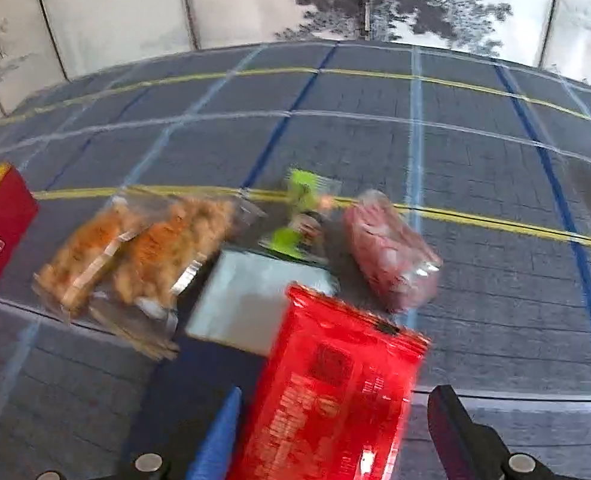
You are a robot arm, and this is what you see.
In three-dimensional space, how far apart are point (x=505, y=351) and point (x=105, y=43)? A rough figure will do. 126 centimeters
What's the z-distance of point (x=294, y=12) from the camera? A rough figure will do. 82 centimeters
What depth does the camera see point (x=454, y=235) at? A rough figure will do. 19 centimeters
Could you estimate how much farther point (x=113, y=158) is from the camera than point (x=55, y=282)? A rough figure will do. 12 centimeters
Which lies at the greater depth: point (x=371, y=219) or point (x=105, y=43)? point (x=105, y=43)
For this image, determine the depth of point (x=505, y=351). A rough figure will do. 14 centimeters
